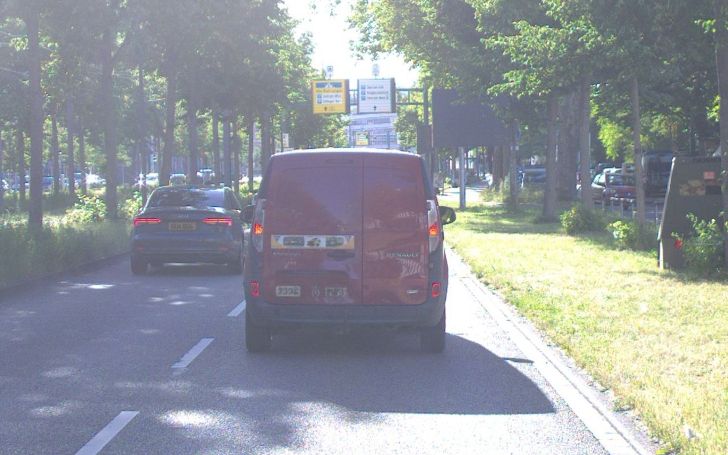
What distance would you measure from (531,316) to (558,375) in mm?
6257

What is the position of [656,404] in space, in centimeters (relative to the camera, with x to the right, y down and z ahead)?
(187, 113, 1258)

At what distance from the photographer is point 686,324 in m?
19.5

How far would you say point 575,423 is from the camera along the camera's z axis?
41.0ft

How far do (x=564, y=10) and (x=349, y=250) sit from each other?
831 inches

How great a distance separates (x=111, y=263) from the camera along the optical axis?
32.4 meters

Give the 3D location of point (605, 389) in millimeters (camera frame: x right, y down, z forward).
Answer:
(1770, 1179, 14384)

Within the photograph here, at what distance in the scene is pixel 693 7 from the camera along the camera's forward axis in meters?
34.0

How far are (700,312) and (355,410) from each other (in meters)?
8.73

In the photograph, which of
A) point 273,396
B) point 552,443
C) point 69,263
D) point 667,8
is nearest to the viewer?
point 552,443

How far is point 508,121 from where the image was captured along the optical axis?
71196mm

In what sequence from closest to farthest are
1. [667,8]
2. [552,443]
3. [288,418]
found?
1. [552,443]
2. [288,418]
3. [667,8]

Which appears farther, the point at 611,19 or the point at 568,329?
the point at 611,19

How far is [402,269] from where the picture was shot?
631 inches

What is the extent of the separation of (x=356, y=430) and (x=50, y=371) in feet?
15.0

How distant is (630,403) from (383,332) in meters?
3.16

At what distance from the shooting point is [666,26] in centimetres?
3406

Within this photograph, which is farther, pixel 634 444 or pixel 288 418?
pixel 288 418

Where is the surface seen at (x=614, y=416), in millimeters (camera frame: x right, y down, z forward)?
(1642, 1234, 12889)

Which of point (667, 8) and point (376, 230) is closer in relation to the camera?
point (376, 230)

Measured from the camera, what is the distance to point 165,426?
40.3 ft

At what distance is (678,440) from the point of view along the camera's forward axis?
1098 centimetres

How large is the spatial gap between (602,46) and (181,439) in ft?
79.5
